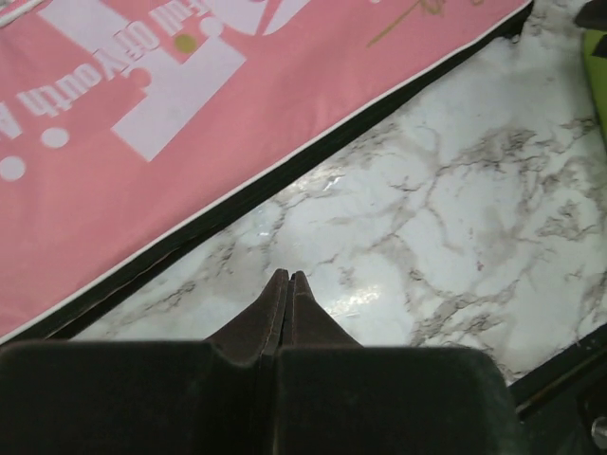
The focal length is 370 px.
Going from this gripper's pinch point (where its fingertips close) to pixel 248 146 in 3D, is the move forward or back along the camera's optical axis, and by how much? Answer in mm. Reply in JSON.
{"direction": "forward", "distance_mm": 72}

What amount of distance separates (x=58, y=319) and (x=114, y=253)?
0.150 ft

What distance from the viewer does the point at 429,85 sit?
31.8cm

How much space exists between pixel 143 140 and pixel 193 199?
4.5 cm

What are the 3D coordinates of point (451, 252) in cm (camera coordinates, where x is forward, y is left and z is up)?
(31.1, -12.3, -1.7)

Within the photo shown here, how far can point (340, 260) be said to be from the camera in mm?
272

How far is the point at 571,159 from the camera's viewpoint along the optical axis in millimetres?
381

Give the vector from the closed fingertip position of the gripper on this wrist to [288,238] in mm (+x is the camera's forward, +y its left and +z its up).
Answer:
(109, 6, 14)

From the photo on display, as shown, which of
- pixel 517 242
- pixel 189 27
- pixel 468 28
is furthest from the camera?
pixel 517 242

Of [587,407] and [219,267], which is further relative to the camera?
[587,407]

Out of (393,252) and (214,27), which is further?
(393,252)

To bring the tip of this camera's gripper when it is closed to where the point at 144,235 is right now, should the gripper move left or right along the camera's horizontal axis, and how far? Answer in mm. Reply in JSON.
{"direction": "left", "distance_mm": 82}

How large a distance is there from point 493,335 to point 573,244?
0.460 ft

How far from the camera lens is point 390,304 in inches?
11.20

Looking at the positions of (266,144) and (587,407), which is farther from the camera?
(587,407)

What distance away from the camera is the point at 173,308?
0.23 m

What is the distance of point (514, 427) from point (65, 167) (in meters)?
0.23

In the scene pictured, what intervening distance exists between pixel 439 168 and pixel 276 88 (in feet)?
0.53

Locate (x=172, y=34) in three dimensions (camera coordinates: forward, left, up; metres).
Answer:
(0.222, 0.081, 0.119)

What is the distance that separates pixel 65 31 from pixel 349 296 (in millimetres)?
243

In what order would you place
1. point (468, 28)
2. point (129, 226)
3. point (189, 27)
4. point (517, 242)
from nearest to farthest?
point (129, 226)
point (189, 27)
point (468, 28)
point (517, 242)

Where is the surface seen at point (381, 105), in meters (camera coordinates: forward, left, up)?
(0.270, -0.055, 0.092)

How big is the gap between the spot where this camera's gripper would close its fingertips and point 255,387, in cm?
10.1

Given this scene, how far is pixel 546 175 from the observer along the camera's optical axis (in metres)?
0.36

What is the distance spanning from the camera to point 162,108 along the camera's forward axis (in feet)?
0.70

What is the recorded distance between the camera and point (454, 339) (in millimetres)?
305

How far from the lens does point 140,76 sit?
21.6 cm
